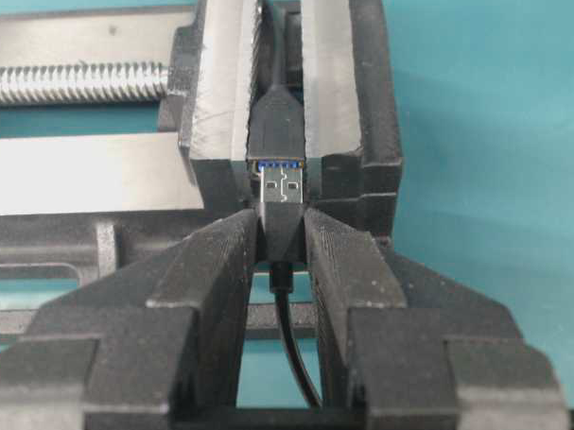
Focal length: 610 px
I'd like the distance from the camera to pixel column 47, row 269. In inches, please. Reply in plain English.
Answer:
The camera sees pixel column 47, row 269 at a depth of 8.2 in.
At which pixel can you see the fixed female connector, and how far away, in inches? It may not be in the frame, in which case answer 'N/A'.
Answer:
column 278, row 132, 7.1 in
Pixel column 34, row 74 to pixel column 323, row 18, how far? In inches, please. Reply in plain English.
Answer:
Between pixel column 34, row 74 and pixel column 323, row 18, the distance is 4.0 in.
